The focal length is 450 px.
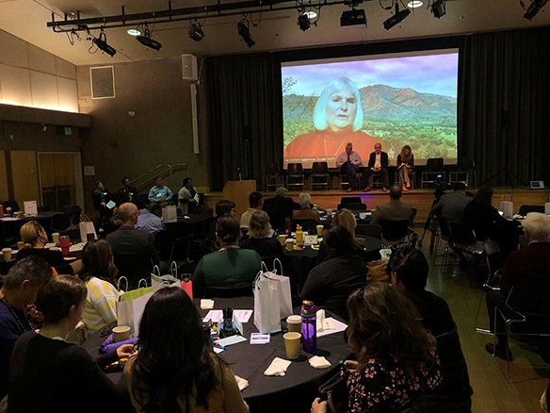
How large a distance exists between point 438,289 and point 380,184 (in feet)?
21.3

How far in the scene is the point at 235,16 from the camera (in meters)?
10.4

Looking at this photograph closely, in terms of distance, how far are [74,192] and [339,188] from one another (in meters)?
8.13

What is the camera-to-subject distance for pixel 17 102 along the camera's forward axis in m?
11.7

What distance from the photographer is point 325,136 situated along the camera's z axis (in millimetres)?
12575

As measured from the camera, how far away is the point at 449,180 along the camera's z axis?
11681mm

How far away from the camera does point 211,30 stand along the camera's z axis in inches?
436

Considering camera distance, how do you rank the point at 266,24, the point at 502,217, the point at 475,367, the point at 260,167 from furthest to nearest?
the point at 260,167 → the point at 266,24 → the point at 502,217 → the point at 475,367

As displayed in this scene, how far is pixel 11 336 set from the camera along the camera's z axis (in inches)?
89.8

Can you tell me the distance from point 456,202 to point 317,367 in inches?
206

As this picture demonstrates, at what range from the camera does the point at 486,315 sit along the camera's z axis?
4907 mm

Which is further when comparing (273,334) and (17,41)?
(17,41)

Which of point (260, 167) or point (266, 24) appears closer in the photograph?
point (266, 24)

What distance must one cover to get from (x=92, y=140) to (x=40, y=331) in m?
13.2

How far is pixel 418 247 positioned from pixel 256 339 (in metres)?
6.24

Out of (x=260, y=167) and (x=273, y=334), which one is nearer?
(x=273, y=334)

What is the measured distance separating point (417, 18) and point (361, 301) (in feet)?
33.7

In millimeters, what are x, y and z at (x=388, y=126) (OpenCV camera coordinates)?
(3061, -2143, 12198)

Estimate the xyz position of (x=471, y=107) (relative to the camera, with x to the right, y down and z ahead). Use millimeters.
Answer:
(5119, -2563, 11783)

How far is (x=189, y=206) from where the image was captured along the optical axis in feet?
35.4

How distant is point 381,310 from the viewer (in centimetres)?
176

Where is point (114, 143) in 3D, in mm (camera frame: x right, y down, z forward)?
(-4920, -1917, 13926)

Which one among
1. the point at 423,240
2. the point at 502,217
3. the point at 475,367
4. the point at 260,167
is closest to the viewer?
the point at 475,367
